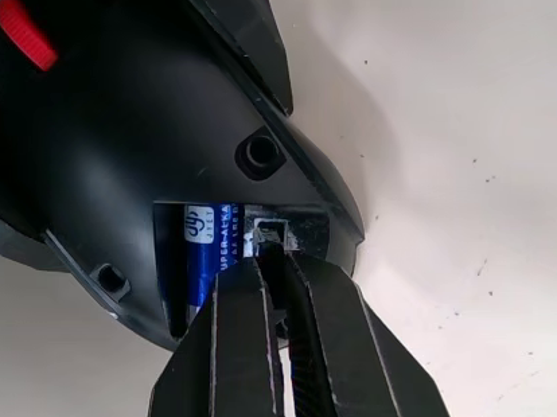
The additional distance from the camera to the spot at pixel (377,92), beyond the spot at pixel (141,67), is 26 mm.
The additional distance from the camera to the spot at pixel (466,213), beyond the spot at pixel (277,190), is 28 mm.
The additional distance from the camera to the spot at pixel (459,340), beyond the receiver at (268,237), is 27 mm.
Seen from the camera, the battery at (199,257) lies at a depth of 117 mm.
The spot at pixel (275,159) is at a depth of 107 mm.
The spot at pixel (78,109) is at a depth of 104 mm.
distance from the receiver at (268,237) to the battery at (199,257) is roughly 17 mm
